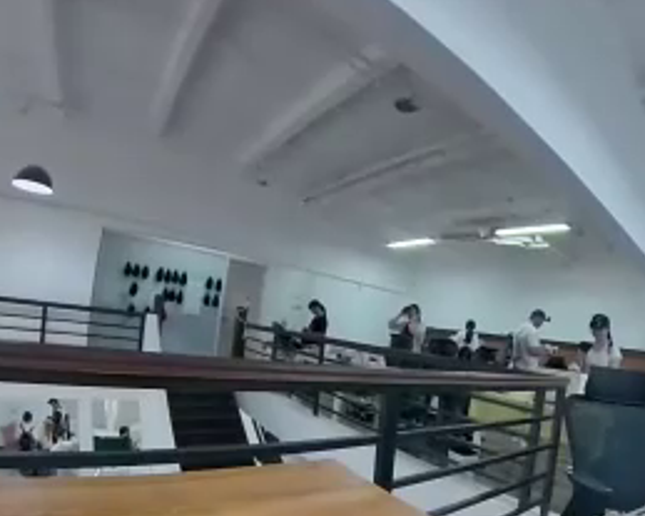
### From this vantage point, how far off is the spot at pixel (x=554, y=180)?
[1] 22.0 metres
[2] 2.1 metres
[3] 10.0 metres
[4] 4.6 metres
[2]

### how far apart the spot at pixel (x=554, y=180) and the spot at pixel (x=374, y=41)
[1] 1.4 metres
[2] 0.3 metres
[3] 0.7 metres
[4] 0.2 metres
[1]

### What's the camera's distance to the spot at pixel (x=220, y=78)?
[1] 9.4 metres
[2] 1.6 metres
[3] 5.2 metres
[4] 2.9 metres
[3]

### Camera distance of the spot at pixel (x=491, y=98)?
[1] 1.6 metres
[2] 0.7 metres
[3] 2.4 metres
[4] 1.1 metres
[1]

### Checking: how far is the spot at pixel (x=240, y=123) from the spot at pixel (x=222, y=108)?
[1] 0.4 metres
[2] 0.2 metres
[1]

### Is the spot at pixel (x=374, y=41) in excess of 0.9 metres from the lens?
[1] Yes
[2] No
[1]

